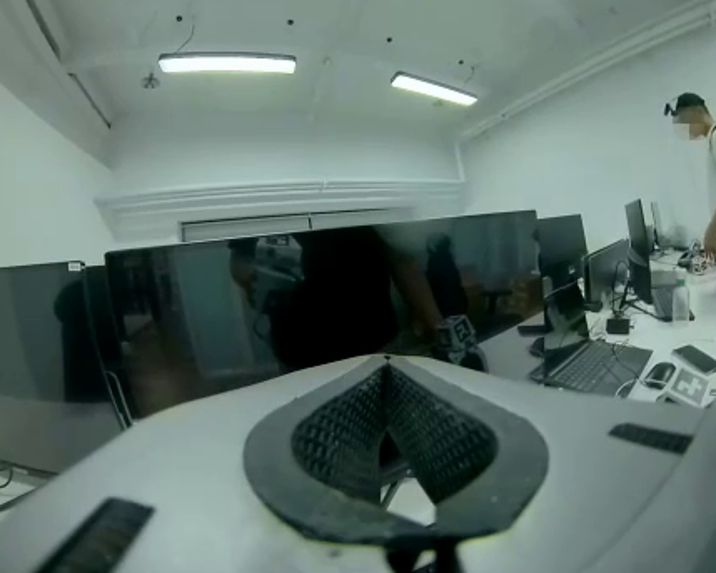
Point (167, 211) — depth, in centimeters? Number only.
267.4
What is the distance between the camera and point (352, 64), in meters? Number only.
2.209
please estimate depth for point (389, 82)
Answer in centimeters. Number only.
257.3
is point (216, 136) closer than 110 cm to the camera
No
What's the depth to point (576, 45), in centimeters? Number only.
147.5
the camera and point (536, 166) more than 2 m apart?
Yes
